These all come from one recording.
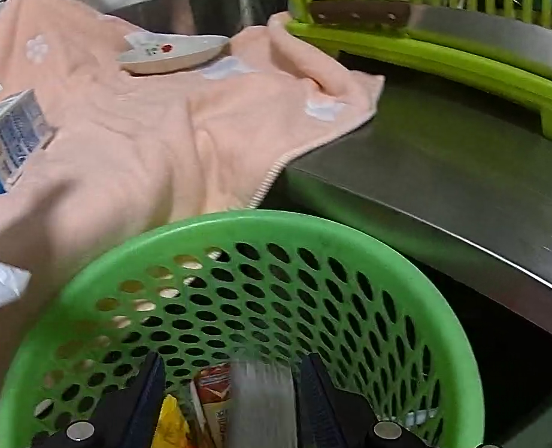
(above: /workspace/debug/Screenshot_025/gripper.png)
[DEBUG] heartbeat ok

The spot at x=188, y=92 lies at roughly 40.2 centimeters from the camera.
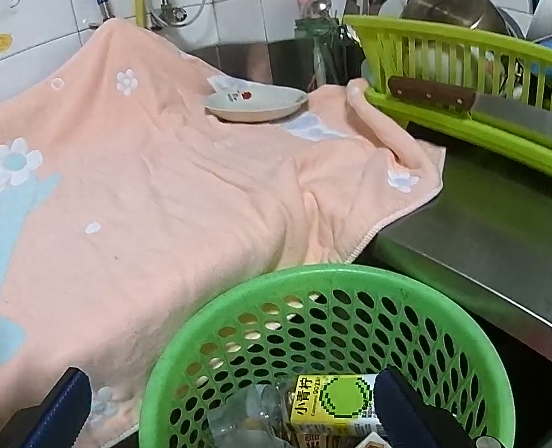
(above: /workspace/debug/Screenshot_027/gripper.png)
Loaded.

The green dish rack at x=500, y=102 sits 35.8 centimeters from the camera.
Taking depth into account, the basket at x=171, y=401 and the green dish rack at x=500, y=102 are 45.7 centimeters apart.
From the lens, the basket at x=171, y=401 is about 24.5 centimeters away.
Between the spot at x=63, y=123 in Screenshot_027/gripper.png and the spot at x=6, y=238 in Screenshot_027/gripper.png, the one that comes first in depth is the spot at x=6, y=238 in Screenshot_027/gripper.png.
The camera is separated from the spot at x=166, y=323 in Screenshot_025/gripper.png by 28.8 centimeters.
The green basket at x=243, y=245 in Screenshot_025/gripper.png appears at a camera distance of 28.1 centimeters.
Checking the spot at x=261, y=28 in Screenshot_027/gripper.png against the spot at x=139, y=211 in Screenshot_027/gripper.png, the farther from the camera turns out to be the spot at x=261, y=28 in Screenshot_027/gripper.png.
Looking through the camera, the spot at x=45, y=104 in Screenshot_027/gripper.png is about 55.4 centimeters away.
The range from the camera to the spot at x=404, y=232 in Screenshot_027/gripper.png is 32.8 centimeters.
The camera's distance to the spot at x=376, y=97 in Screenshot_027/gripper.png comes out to 49.1 centimeters.
